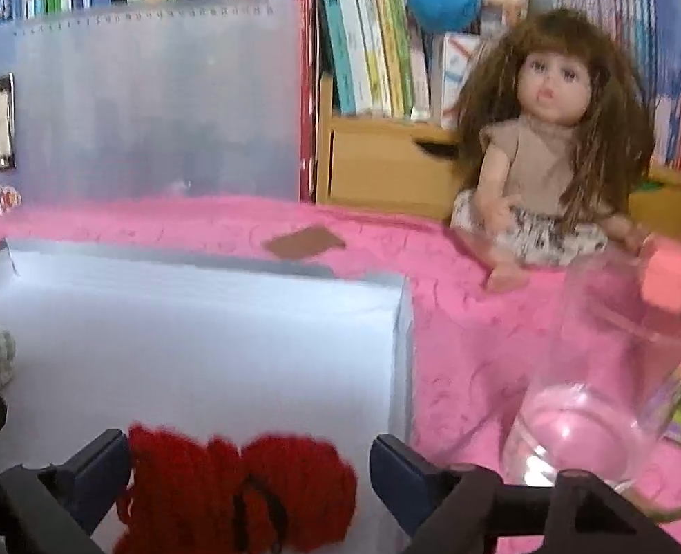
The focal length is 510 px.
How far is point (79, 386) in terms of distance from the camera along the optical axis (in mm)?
243

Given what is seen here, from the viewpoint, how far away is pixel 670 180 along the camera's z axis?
1.676 ft

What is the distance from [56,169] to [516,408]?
461 mm

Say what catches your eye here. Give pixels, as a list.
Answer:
- clear glass mug [619,387]

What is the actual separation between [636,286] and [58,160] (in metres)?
0.498

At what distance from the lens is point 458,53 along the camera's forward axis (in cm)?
46.4

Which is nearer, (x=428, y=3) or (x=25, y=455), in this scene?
(x=25, y=455)

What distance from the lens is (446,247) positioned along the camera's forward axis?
44.5cm

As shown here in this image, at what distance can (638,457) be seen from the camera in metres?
0.186

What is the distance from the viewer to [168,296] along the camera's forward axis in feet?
1.070

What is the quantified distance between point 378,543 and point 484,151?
0.353 metres

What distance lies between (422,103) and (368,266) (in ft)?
0.769

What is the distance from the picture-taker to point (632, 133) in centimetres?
39.2

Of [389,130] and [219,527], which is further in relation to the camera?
[389,130]

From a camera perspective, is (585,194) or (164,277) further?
(585,194)

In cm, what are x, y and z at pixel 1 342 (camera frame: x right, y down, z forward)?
(-17.0, 3.1, 21.8)

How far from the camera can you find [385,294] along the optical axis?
0.321 m

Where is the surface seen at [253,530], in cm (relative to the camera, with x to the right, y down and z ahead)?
(-2.6, 8.1, 14.9)
